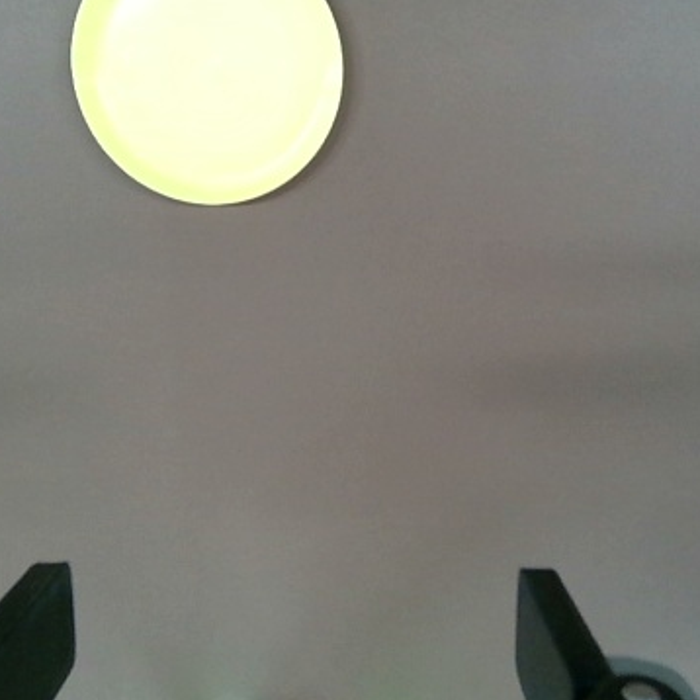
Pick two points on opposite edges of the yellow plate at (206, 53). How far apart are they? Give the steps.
True span ≈ 18.3 cm
Edge pixels: (71, 63), (341, 63)
Apparent span = 341 - 71 = 270 px
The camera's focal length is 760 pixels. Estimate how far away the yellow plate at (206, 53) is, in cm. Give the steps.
Depth = focal length × true span / apparent span = 760 × 18.3 / 270 = 51.5 cm
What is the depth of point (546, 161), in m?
0.554
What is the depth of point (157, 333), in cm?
58.5
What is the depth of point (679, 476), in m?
0.628
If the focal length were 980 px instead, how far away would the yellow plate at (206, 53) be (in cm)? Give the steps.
Depth = focal length × true span / apparent span = 980 × 18.3 / 270 = 66.4 cm
